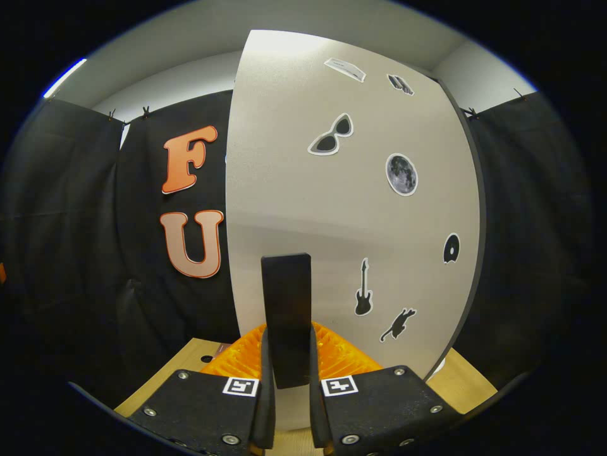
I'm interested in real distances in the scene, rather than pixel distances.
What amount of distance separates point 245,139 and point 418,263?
0.211 m

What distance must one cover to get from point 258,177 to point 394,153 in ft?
0.417

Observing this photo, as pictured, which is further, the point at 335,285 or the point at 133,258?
the point at 133,258

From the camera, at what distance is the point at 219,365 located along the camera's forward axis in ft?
0.227

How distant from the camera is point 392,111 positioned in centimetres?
16.3

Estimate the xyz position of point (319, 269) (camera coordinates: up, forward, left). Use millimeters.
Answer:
(-38, 161, -13)

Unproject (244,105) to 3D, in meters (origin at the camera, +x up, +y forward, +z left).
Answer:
(0.121, 0.138, 0.049)

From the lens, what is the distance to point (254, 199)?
147 millimetres

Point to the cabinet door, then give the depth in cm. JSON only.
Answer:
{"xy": [351, 209], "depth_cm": 16.2}

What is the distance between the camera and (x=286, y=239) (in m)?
0.154

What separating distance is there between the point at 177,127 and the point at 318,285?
1092 millimetres

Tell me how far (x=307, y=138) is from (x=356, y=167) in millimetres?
49

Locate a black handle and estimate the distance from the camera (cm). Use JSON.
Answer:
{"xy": [286, 320], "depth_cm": 12.4}

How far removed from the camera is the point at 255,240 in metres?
0.149

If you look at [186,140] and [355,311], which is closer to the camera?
[355,311]

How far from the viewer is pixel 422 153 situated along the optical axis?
0.172m

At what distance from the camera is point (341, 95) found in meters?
0.152

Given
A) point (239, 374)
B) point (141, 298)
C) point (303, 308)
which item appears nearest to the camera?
point (239, 374)

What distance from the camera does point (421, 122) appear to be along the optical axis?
0.171m
